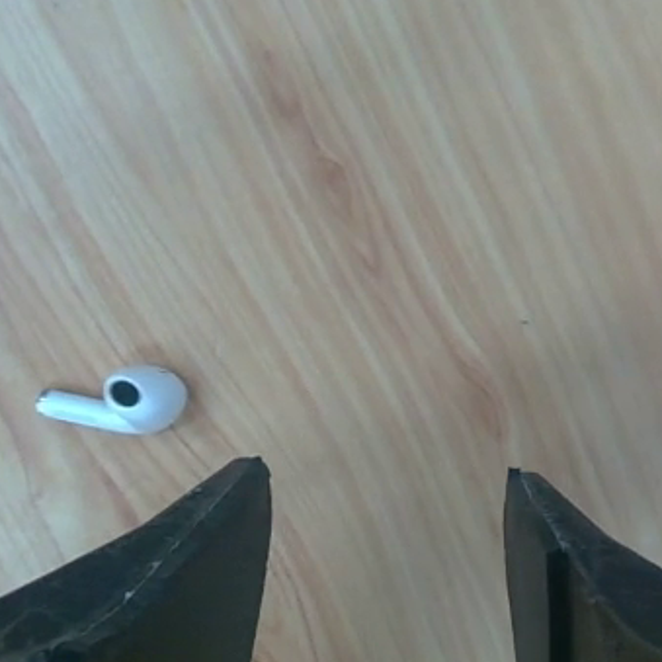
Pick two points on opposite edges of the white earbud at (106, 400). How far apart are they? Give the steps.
Physical size ≈ 3.3 cm
Endpoints: (38, 400), (186, 400)
Size in the image = 186 - 38 = 148 px
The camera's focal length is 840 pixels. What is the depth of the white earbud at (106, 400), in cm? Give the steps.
Depth = focal length * physical size / size in the image = 840 * 3.3 / 148 = 18.7 cm
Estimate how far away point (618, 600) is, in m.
0.084
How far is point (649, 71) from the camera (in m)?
0.197
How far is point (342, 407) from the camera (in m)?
0.197
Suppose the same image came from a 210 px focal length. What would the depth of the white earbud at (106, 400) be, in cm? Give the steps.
Depth = focal length * physical size / size in the image = 210 * 3.3 / 148 = 4.7 cm
